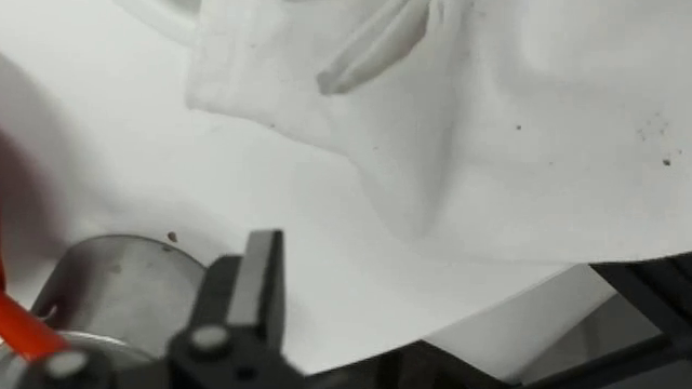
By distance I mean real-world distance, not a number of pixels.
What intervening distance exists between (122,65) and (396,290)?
0.159 metres

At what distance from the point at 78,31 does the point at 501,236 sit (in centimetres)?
18.1

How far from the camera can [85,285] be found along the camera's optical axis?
0.342m

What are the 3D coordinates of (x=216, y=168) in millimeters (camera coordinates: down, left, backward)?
(-12, 56, -342)

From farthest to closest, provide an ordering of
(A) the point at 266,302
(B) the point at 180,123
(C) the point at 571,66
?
1. (B) the point at 180,123
2. (C) the point at 571,66
3. (A) the point at 266,302

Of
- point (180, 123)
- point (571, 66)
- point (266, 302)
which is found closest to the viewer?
point (266, 302)

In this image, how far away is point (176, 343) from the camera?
11.5cm

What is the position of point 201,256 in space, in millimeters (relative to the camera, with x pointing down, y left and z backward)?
(29, 68, -377)

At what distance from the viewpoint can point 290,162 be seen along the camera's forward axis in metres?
0.335

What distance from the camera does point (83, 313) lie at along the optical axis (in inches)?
12.89

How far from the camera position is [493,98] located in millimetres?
264

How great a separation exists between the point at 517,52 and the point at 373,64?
48 millimetres

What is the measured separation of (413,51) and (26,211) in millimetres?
217

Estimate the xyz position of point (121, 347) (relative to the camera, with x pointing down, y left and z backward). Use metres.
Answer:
(0.061, 0.089, -0.318)

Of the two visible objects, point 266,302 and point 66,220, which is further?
point 66,220

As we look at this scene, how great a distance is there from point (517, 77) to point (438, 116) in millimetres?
29

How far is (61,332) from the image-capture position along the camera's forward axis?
1.043ft

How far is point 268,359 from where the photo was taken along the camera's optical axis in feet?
0.366

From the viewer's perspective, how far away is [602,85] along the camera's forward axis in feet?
0.849

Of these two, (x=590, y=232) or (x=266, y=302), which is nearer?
(x=266, y=302)

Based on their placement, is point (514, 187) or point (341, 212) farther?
point (341, 212)

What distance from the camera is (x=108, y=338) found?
31.9 centimetres

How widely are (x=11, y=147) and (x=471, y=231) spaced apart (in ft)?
0.683
